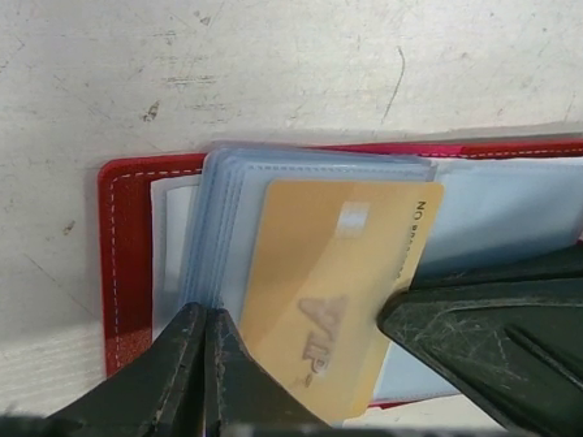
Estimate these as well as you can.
When the surface at x=367, y=333 and the surface at x=46, y=371 are compared by camera distance, the farther is the surface at x=367, y=333.
Checking the surface at x=480, y=241 against the surface at x=155, y=72, the farther from the camera turns out to be the surface at x=480, y=241.
The distance between the lens and the surface at x=175, y=203 is 136 mm.
The surface at x=314, y=228 lies at a distance from the surface at x=175, y=203 of about 37 mm.
The surface at x=367, y=333 lies at a distance from the surface at x=46, y=371 of about 96 mm.
From where the picture was taken, the surface at x=314, y=228 is about 149 mm away.
Relative to the camera, the surface at x=345, y=167 sits at a depth of 146 mm.
